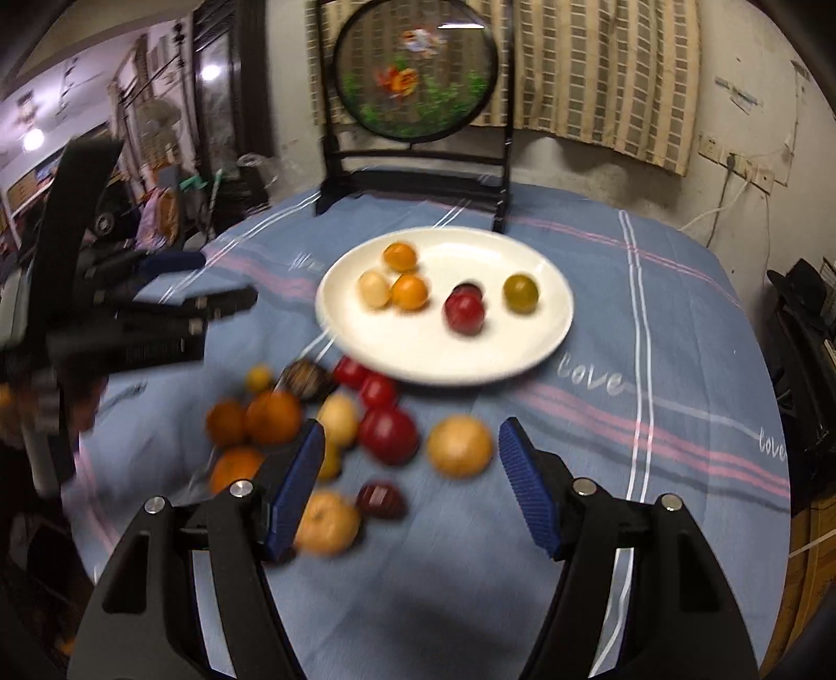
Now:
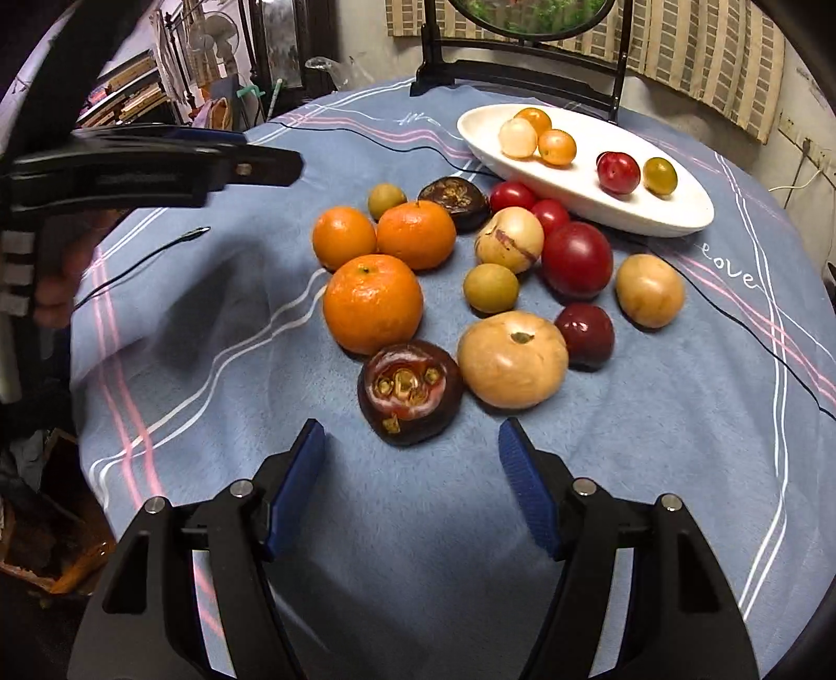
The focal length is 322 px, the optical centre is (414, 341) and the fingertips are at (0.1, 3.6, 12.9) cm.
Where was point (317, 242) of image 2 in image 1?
[209, 429]
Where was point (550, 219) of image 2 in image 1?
[372, 399]
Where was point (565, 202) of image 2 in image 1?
[391, 375]
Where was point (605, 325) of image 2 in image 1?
[395, 496]
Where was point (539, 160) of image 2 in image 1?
[395, 307]
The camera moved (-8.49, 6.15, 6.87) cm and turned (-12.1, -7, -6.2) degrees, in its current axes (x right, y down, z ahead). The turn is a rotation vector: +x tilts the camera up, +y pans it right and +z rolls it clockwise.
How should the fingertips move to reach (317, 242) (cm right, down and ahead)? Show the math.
In image 1: (209, 429)
Lens distortion: too large to triangulate
Depth by eye ≈ 16.8 cm
Right of the camera ≈ -5.4 cm
Down from the camera ≈ -5.5 cm
Offset = (right, down, depth) - fingertips = (-5.4, -5.5, 16.8) - (0.1, 3.6, 12.9) = (-5.5, -9.1, 3.9) cm
Would closing now pinch that exact spot? no
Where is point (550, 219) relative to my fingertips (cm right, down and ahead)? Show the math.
In image 1: (372, 399)
Lens distortion: too large to triangulate
Depth by eye ≈ 17.1 cm
Right of the camera ≈ 8.2 cm
Down from the camera ≈ -7.3 cm
Offset = (right, down, depth) - fingertips = (8.2, -7.3, 17.1) - (0.1, 3.6, 12.9) = (8.1, -10.9, 4.2) cm
Would closing now pinch that exact spot? no
